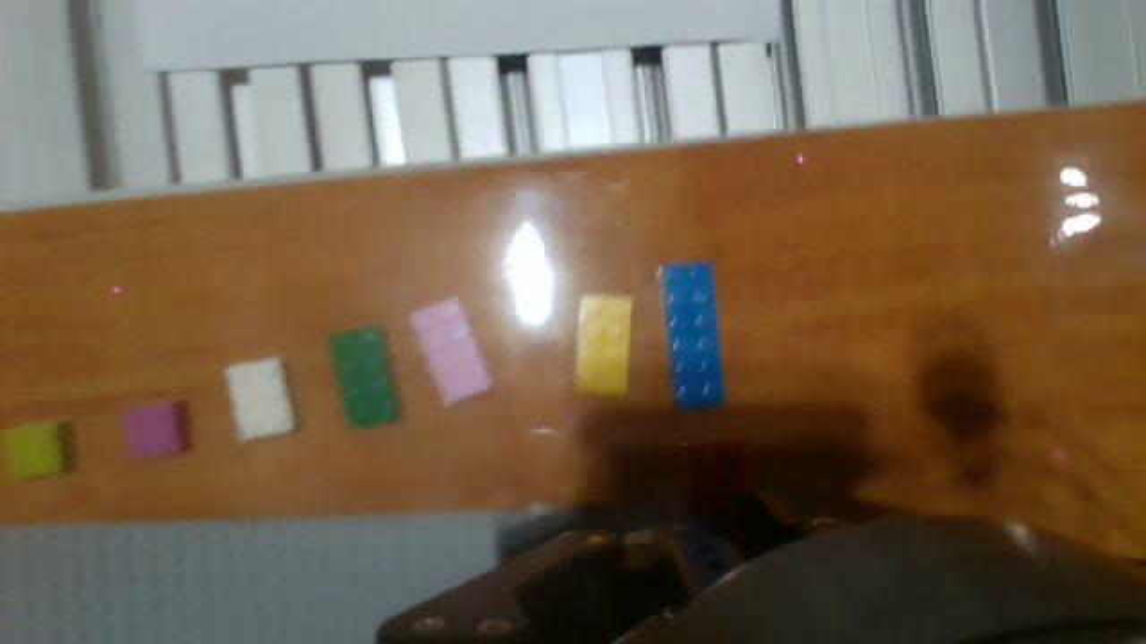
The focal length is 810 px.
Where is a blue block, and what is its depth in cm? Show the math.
Pixel: (686, 278)
Endpoints: (685, 265), (700, 407)
Apparent size = √((700 − 685)² + (407 − 265)²) = 143 px
Real size ≈ 4.7 cm
Distance from the camera = focal length × real size / apparent size = 810 × 4.7 / 143 = 26.6 cm
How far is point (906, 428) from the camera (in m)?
0.27
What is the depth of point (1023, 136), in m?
0.27
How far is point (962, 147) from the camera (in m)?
0.27
